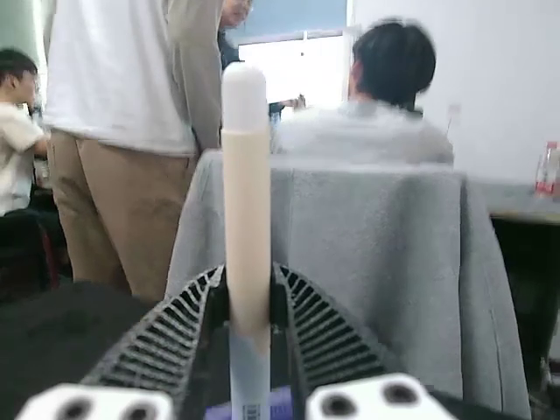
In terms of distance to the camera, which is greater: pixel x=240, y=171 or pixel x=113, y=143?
pixel x=113, y=143
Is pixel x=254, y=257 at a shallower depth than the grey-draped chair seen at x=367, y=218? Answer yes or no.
yes
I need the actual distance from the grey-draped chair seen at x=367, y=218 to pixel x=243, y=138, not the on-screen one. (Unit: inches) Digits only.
20.4
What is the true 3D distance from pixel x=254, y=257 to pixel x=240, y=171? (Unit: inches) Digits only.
1.0
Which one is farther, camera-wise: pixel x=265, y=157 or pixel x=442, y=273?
pixel x=442, y=273
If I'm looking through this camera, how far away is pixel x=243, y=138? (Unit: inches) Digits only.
4.0
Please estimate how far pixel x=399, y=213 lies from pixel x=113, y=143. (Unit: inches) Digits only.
23.6
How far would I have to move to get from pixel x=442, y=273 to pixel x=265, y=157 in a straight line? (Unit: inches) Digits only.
20.8
